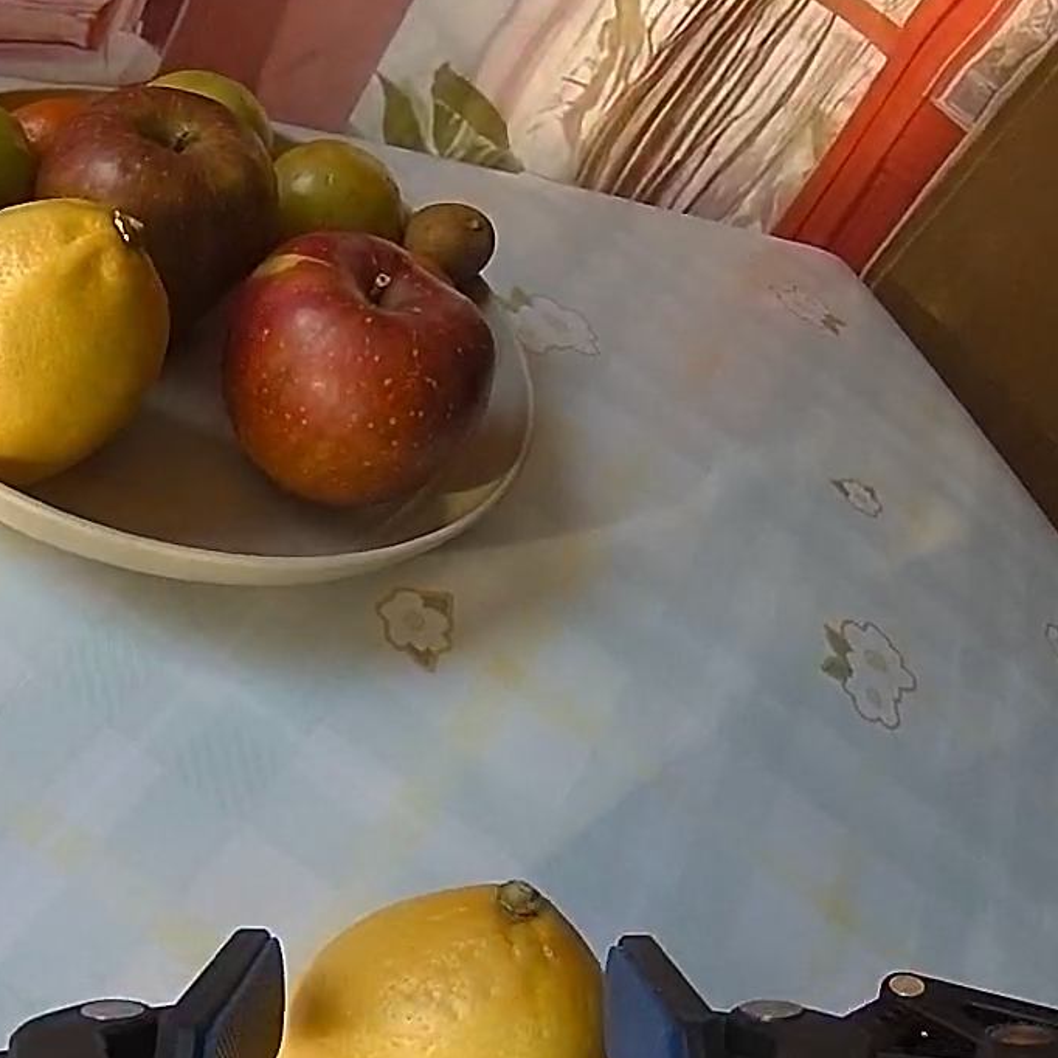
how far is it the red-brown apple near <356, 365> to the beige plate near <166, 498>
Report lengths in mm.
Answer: about 54 millimetres
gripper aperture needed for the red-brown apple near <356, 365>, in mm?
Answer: about 60 millimetres
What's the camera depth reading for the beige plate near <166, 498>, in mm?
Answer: about 257 millimetres
